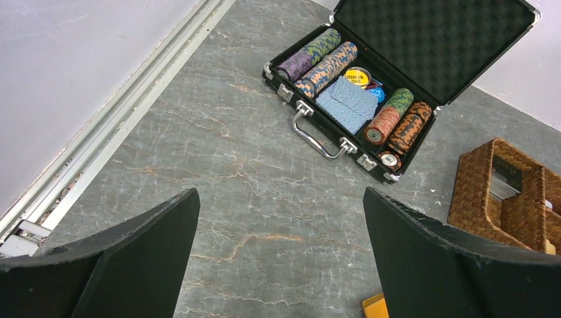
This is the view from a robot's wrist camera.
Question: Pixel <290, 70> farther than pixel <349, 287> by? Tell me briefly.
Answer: By about 3.4 inches.

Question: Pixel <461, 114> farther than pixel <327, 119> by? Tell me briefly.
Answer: By about 6.5 inches.

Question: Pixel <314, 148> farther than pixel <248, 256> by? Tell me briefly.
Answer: By about 4.1 inches.

